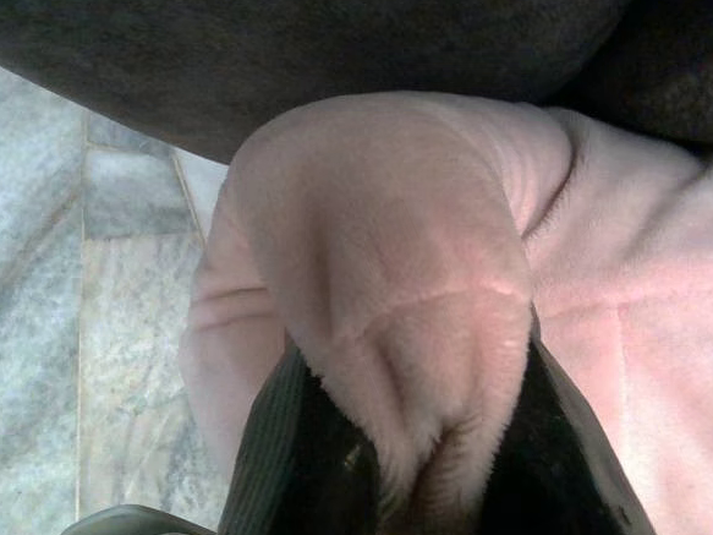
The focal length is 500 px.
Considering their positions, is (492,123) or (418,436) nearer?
(418,436)

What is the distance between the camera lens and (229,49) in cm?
14.8

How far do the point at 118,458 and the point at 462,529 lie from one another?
425 millimetres

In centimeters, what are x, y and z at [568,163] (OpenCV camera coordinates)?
(5.2, -2.6, 11.9)

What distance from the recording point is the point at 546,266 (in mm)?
104

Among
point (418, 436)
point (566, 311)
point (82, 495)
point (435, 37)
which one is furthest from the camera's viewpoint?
point (82, 495)

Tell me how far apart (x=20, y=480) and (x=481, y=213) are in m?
0.482

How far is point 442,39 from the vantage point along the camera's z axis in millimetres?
129

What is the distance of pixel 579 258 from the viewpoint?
0.347ft

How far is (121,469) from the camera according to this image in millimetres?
406

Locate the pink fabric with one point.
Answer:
(402, 320)

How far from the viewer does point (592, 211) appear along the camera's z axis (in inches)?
4.45

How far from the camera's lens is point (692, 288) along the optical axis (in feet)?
0.345

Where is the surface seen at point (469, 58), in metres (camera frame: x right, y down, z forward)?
(0.031, -0.057, 0.132)

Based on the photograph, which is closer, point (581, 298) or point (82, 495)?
point (581, 298)

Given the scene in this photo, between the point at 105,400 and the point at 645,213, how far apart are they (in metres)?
0.424

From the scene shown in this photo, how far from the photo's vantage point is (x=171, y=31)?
0.141 m

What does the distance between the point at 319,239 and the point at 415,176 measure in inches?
0.56
